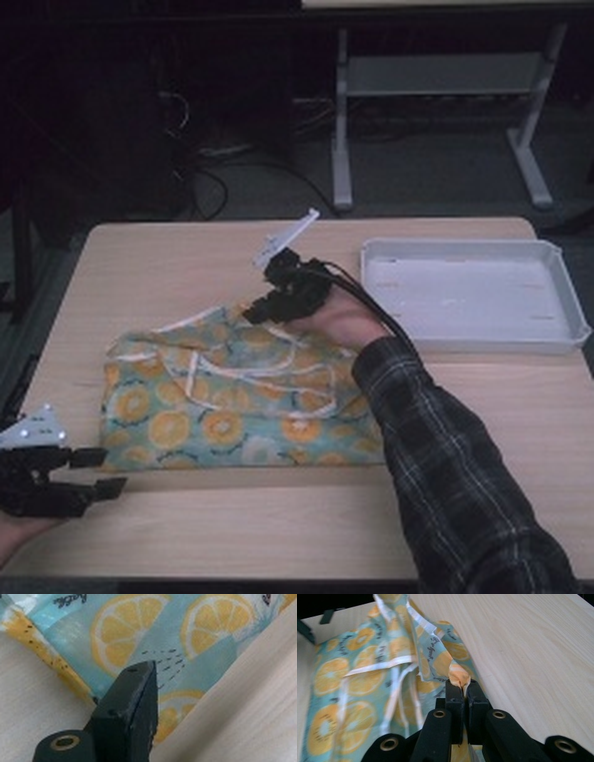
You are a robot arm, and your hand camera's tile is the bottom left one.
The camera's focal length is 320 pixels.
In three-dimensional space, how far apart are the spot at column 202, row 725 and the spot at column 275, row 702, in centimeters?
4.1 cm.
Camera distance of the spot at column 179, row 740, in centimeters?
15.1 cm.
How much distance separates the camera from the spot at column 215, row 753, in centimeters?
14.9 cm.
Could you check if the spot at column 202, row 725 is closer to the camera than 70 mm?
No.
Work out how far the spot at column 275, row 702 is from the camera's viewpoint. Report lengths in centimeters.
15.8 cm.
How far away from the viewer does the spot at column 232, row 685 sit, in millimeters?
162 mm.
